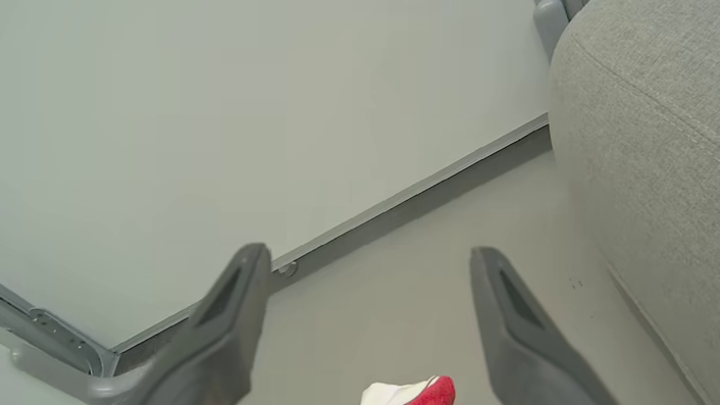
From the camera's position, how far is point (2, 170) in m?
0.711

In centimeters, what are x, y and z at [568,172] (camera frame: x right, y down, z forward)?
(18.8, -2.7, 45.5)

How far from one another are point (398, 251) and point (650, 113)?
551 mm

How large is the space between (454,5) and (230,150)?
366mm

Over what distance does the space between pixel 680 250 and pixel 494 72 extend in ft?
1.548

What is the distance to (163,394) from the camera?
0.073 meters

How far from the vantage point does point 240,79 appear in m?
0.674

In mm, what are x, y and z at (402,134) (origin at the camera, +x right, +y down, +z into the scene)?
(63, -101, 746)

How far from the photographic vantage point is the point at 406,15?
65.2cm

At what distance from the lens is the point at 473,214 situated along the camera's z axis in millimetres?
797

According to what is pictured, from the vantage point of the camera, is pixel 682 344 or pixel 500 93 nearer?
pixel 682 344

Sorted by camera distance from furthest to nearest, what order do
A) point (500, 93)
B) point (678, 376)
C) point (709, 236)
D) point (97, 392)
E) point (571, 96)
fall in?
point (97, 392) → point (500, 93) → point (678, 376) → point (571, 96) → point (709, 236)

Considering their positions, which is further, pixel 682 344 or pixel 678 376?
pixel 678 376

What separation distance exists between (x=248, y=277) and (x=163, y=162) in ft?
2.275

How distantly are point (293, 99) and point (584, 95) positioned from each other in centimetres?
42.1

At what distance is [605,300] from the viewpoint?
581mm

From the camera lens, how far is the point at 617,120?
13.19 inches

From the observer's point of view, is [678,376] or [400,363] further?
[400,363]

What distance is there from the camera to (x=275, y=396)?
0.748 m

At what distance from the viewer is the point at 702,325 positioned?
0.290 metres

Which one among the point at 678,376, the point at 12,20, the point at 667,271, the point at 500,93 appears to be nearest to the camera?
the point at 667,271

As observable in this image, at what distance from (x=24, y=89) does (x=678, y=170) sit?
734 millimetres

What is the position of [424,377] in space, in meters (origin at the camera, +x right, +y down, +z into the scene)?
(0.083, 0.225, 0.635)
